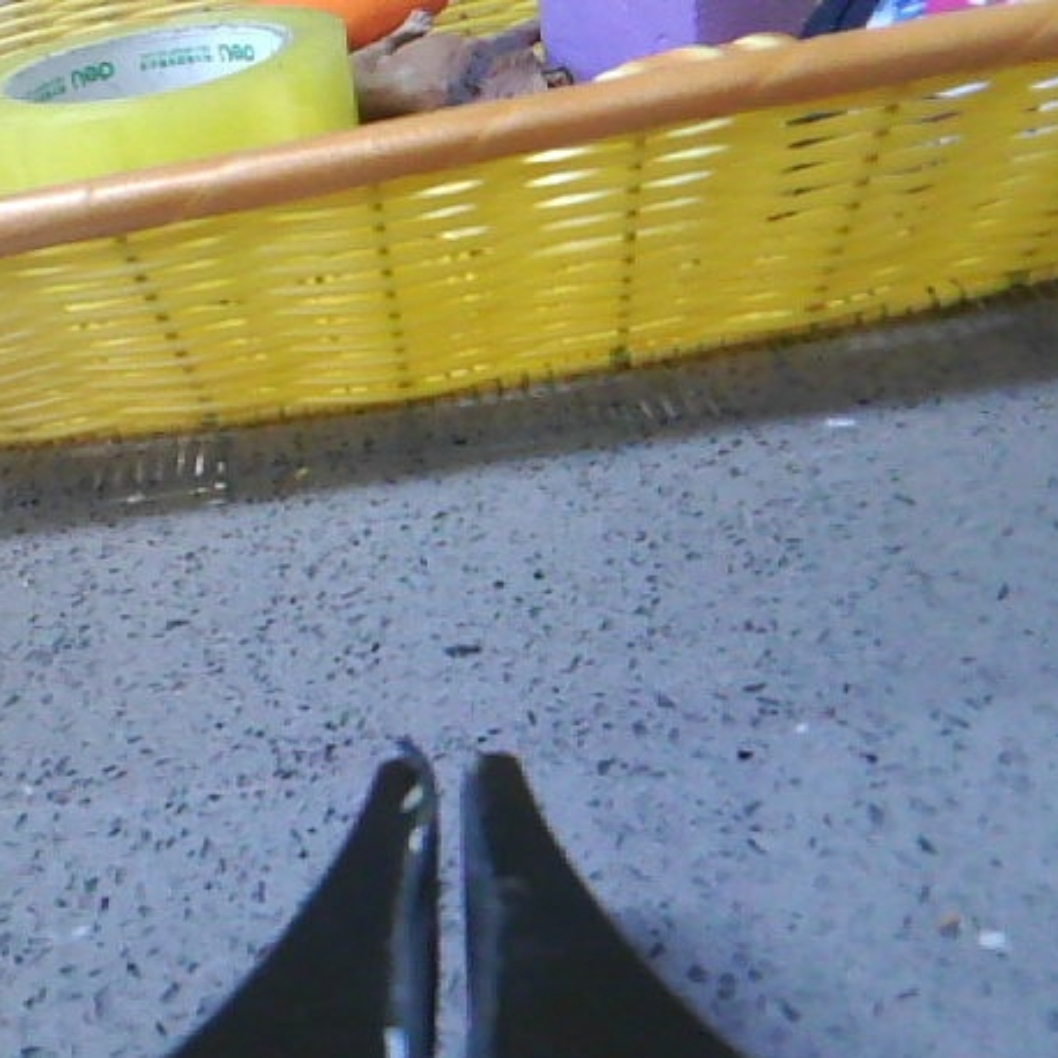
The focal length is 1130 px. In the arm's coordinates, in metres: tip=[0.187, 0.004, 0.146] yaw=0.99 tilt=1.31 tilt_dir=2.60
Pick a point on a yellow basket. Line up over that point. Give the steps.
Yellow basket: pixel (446, 278)
Where the gripper would land: (488, 1042)
Offset right in the picture ~ 0.005 m (measured in the arm's xy plane; from this camera angle, the point appears left of the landing spot)
Offset up in the picture ~ 0.127 m
Picture right, in the arm's axes = (cos(yaw), sin(yaw)) = (cos(0.99), sin(0.99)) = (0.549, 0.836)
Picture up, in the arm's axes = (-sin(yaw), cos(yaw)) = (-0.836, 0.549)
Move = offset right * picture right + offset up * picture up = 0.005 * (0.549, 0.836) + 0.127 * (-0.836, 0.549) = (-0.103, 0.074) m
Goal = tip + move = (0.187, 0.004) + (-0.103, 0.074) = (0.084, 0.078) m
Length of the move = sqrt((-0.103)**2 + 0.074**2) = 0.127 m
Lined up before moving (within 0.02 m)? 0.127 >= 0.02, so no
